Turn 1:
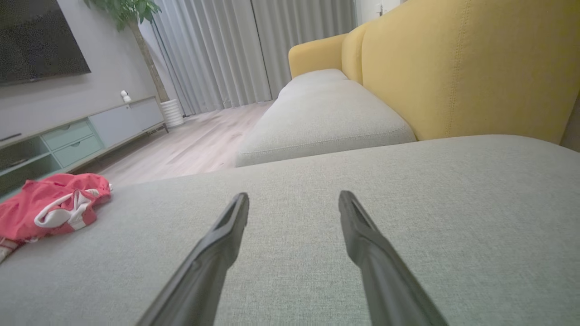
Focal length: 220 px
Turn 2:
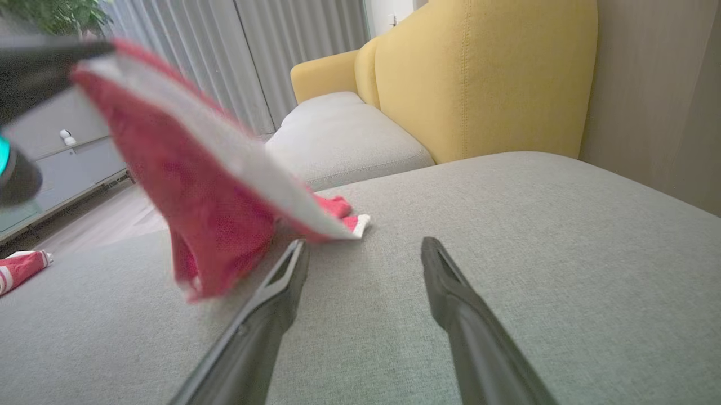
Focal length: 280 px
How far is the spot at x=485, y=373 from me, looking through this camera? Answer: 6.0 centimetres or so.
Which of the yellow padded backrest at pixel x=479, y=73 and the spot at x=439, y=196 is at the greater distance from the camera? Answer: The yellow padded backrest at pixel x=479, y=73 is more distant.
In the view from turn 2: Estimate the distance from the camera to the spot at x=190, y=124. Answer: The spot at x=190, y=124 sits about 17.6 centimetres away.
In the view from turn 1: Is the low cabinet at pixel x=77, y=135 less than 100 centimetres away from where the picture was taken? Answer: no
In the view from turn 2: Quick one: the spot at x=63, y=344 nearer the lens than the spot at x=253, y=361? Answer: no
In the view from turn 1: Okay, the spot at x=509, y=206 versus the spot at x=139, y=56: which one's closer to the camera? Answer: the spot at x=509, y=206
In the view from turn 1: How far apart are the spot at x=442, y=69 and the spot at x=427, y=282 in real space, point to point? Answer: They're about 53.6 centimetres apart.
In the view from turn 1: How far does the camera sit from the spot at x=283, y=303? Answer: Estimated at 19.5 centimetres.
